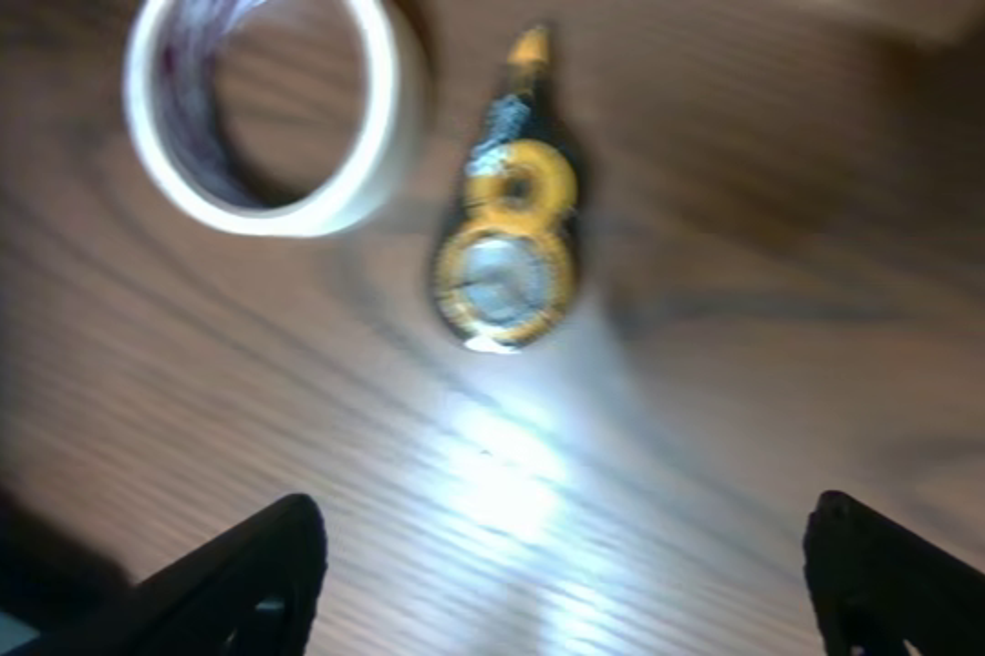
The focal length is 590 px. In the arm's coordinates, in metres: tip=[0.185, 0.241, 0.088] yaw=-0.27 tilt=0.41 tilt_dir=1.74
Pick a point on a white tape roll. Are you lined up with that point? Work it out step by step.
White tape roll: at (183, 28)
Where the gripper would land: (616, 414)
Gap right in the image ≈ -0.145 m
Gap up in the image ≈ 0.127 m
Image right, in the arm's axes = (cos(yaw), sin(yaw)) = (cos(-0.27), sin(-0.27)) = (0.964, -0.267)
Image up, in the arm's axes = (-sin(yaw), cos(yaw)) = (0.267, 0.964)
Move = gap right * image right + gap up * image up = -0.145 * (0.964, -0.267) + 0.127 * (0.267, 0.964) = (-0.106, 0.161) m
Target = tip + move = (0.185, 0.241) + (-0.106, 0.161) = (0.079, 0.402) m
Length of the move = sqrt((-0.106)^2 + 0.161^2) = 0.193 m
Lined up (within 0.02 m)? 0.193 >= 0.02, so no
